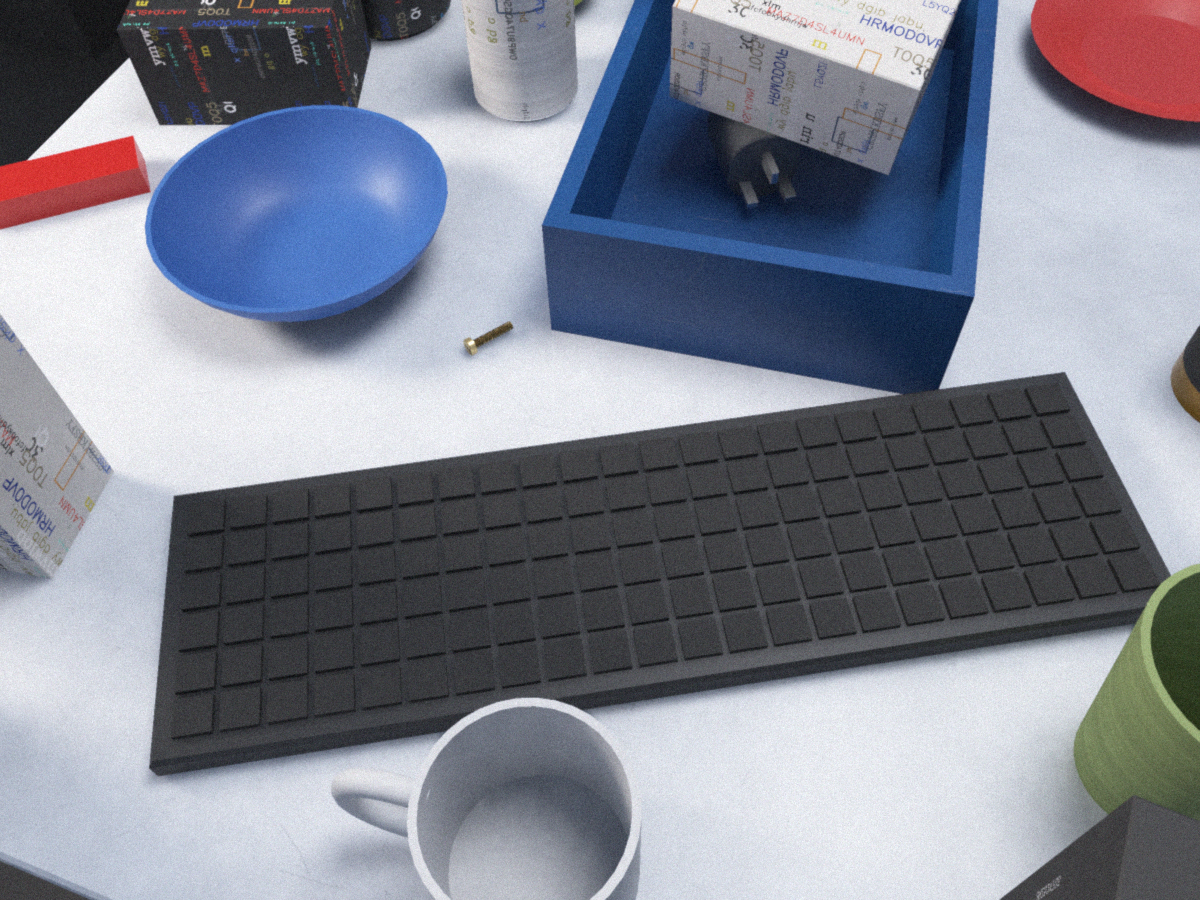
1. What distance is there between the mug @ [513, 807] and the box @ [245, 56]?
46.1 cm.
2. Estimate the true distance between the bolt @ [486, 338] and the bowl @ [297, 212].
15.3 cm.
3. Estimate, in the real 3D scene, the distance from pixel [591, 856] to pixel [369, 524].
17.4 cm.
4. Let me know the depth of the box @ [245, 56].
62.5 cm.
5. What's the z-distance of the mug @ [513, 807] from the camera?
41.7 cm.
